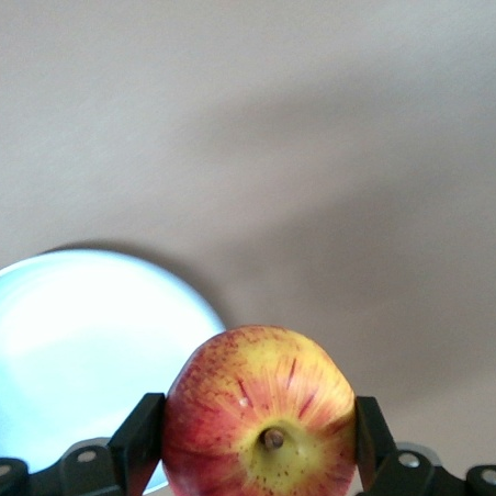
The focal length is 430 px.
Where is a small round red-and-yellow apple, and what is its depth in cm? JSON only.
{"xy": [259, 438], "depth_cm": 13.1}
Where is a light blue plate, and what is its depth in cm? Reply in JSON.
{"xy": [53, 348], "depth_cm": 30.6}
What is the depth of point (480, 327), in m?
0.355
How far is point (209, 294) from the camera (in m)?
0.315
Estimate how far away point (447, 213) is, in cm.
32.3
